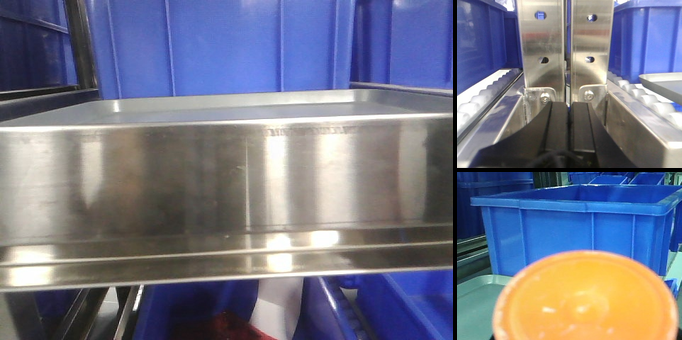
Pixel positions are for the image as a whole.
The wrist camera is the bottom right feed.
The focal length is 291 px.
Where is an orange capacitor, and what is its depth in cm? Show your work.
Pixel: (585, 318)
Edges: (493, 334), (676, 334)
Span in the image = 676 - 493 = 183 px
Physical span ≈ 4.7 cm
Distance = focal length × physical span / span in the image = 291 × 4.7 / 183 = 7.5 cm
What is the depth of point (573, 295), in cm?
8.2
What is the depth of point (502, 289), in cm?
54.3
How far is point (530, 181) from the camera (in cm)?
105.9
